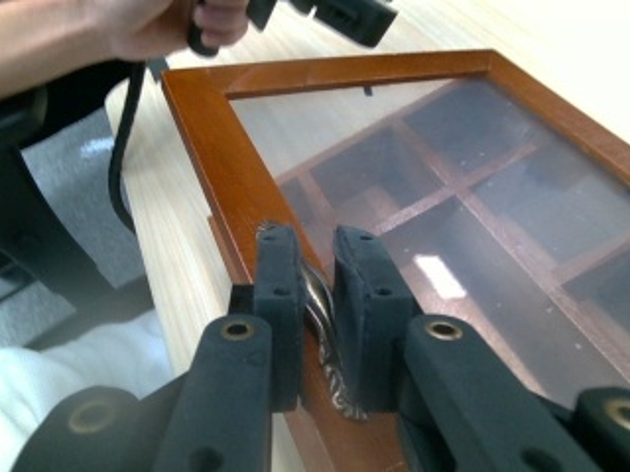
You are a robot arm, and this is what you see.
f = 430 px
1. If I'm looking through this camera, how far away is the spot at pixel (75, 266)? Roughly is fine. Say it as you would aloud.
four hundred eighty-nine millimetres
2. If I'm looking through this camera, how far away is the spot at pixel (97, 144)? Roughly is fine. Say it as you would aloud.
one thousand six hundred seventeen millimetres
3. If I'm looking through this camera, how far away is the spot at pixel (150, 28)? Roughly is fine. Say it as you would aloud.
two hundred eighty-two millimetres
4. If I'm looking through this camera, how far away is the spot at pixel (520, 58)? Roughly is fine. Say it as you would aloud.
three hundred thirty-six millimetres
